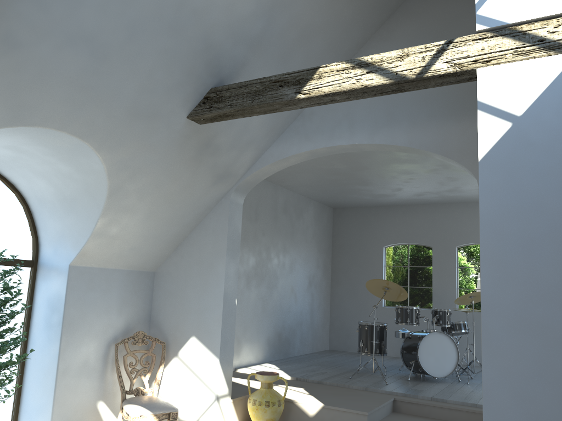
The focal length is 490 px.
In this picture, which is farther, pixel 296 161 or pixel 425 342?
pixel 425 342

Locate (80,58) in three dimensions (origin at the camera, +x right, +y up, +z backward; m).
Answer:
(-1.33, 1.01, -3.24)

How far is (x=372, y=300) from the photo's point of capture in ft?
31.8

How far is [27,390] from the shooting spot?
4.76 m

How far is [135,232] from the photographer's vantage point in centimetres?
497

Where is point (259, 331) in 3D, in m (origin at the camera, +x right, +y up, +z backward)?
(-0.33, -1.93, -7.71)

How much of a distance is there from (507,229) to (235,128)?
2.72m

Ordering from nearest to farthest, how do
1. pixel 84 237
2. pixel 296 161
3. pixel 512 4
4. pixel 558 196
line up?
pixel 558 196
pixel 512 4
pixel 84 237
pixel 296 161

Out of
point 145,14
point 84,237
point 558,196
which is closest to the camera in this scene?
point 558,196

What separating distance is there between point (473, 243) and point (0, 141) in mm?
7815

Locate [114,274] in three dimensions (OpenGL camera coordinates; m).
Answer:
(-1.79, -0.69, -5.24)

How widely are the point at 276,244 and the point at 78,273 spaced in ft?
13.0

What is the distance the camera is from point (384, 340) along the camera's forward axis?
7.27 meters

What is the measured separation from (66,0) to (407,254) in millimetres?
7972

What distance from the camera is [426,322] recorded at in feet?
29.9

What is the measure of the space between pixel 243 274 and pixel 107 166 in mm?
3673

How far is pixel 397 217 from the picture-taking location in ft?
31.9

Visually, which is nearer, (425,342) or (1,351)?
(1,351)

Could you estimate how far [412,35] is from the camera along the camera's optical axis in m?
4.64

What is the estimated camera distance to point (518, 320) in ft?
8.82

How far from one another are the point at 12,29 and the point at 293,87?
187 cm

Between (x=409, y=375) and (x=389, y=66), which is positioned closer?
(x=389, y=66)

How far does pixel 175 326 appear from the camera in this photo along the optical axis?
548cm
